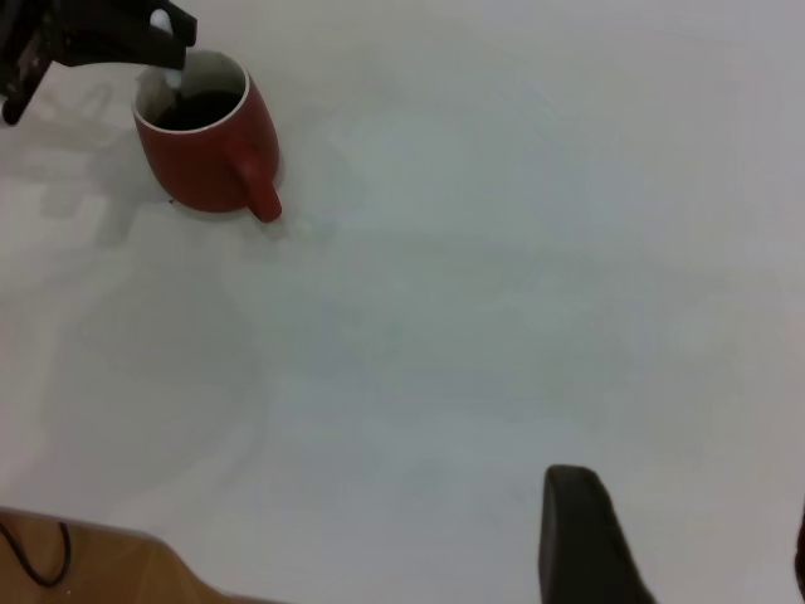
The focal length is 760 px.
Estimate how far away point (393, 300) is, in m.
0.550
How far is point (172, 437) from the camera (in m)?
0.503
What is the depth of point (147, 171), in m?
0.615
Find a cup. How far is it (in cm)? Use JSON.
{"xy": [208, 156], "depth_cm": 53.6}
